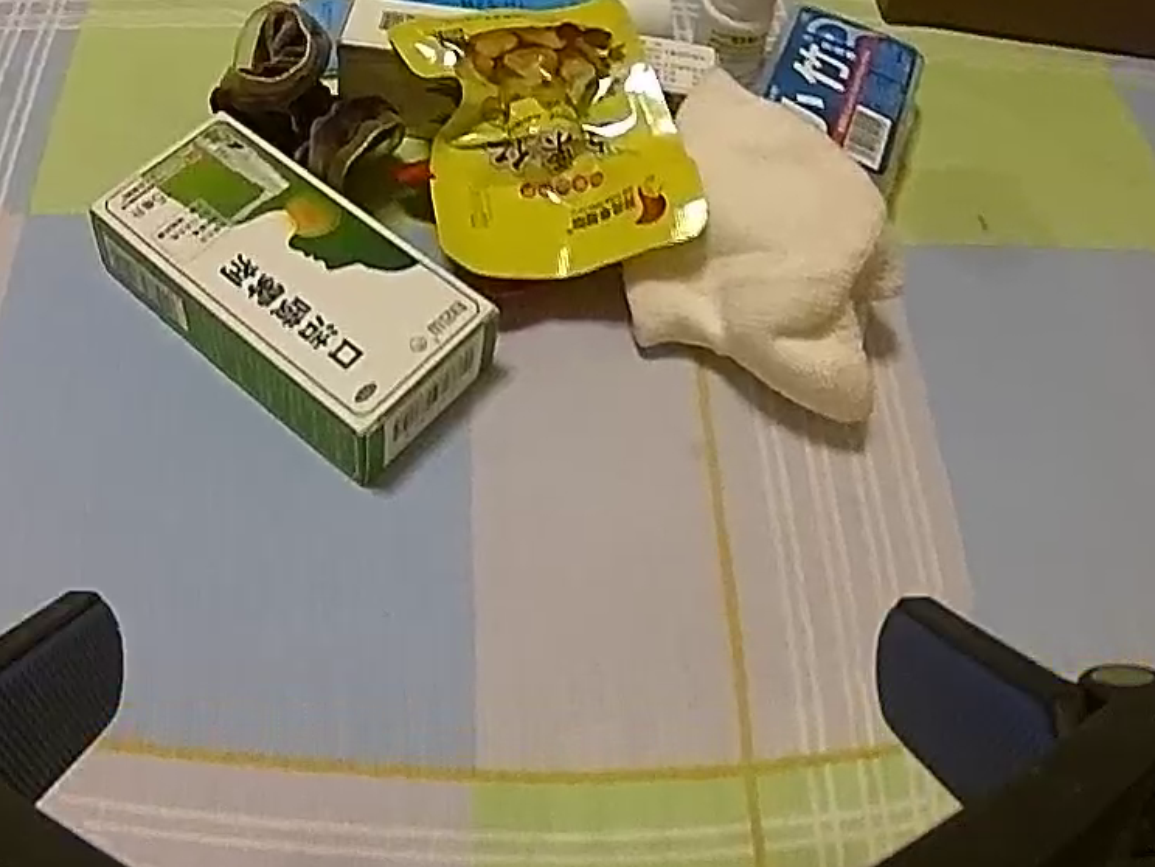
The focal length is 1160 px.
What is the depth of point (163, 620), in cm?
29.1
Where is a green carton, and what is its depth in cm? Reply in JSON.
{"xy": [300, 299], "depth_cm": 31.7}
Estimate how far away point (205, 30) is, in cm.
42.3
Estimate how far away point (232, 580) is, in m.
0.300
